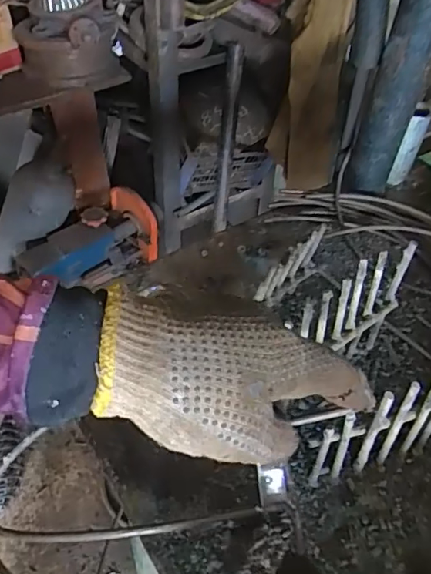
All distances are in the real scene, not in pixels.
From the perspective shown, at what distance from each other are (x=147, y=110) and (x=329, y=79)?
0.64m

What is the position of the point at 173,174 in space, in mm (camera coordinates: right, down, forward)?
(-122, -318, 1419)

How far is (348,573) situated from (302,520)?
0.136 ft

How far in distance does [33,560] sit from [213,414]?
1.13 m

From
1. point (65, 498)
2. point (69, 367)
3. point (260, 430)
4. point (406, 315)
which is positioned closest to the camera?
point (69, 367)

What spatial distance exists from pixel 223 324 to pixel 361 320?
0.21 meters

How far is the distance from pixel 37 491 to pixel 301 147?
1.05 metres

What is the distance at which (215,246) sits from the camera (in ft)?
1.87

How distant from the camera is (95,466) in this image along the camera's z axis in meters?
1.33

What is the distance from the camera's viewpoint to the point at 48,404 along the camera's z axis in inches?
9.71

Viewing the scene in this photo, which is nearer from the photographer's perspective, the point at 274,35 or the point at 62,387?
the point at 62,387

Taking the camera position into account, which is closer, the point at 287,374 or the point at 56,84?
the point at 287,374

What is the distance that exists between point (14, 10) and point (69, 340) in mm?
1226

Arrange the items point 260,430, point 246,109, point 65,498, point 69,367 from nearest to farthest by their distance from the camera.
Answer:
1. point 69,367
2. point 260,430
3. point 65,498
4. point 246,109

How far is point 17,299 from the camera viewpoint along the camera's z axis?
0.807 feet

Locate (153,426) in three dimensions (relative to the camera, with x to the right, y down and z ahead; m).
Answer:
(-0.030, 0.065, 0.250)

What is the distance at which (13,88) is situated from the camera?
113.7 centimetres

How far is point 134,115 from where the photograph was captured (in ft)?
5.14

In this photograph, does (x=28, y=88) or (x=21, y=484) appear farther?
(x=21, y=484)

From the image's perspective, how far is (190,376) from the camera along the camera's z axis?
9.67 inches

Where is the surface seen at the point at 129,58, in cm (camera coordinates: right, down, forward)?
(-21.0, -55.8, 120.5)

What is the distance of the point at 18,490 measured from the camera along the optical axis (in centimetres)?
126.5

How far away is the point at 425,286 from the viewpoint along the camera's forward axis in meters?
0.57
